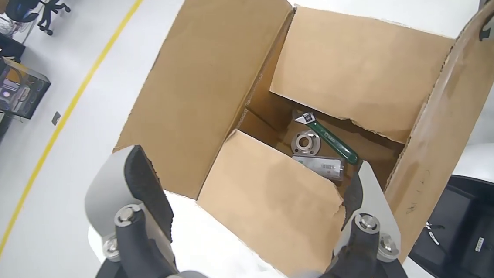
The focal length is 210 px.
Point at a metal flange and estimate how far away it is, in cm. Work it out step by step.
Pixel: (304, 142)
Edges: (291, 143), (321, 143)
Size in the image = 321 − 291 = 30 px
Physical size ≈ 5.5 cm
Distance = focal length × physical size / size in the image = 210 × 5.5 / 30 = 38.5 cm
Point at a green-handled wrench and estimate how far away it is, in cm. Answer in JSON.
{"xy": [330, 137], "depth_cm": 35.8}
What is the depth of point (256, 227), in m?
0.253
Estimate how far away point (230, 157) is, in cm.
28.4
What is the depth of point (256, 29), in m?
0.272
